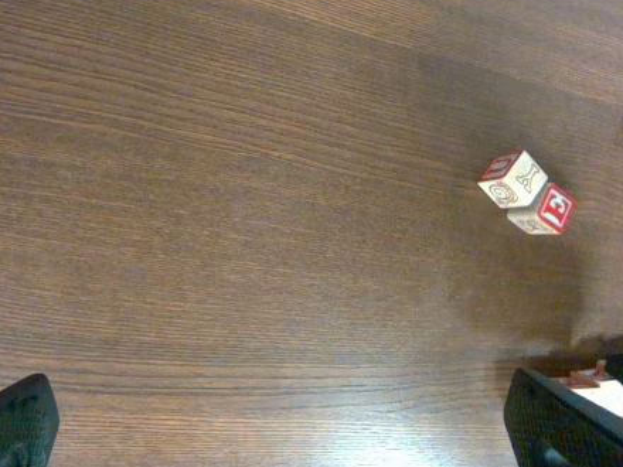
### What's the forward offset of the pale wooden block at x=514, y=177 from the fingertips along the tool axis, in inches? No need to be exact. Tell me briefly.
Looks like 10 inches.

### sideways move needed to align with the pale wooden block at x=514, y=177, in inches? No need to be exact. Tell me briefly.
7 inches to the right, approximately.

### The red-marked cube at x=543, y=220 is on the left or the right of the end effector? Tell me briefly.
Pretty sure it's right.

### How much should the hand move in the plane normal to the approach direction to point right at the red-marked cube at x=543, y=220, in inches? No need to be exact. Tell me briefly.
Move 8 inches to the right and 3 inches down.

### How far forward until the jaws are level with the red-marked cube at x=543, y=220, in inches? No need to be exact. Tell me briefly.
Around 10 inches forward.

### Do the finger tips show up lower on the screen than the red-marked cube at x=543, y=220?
Yes.

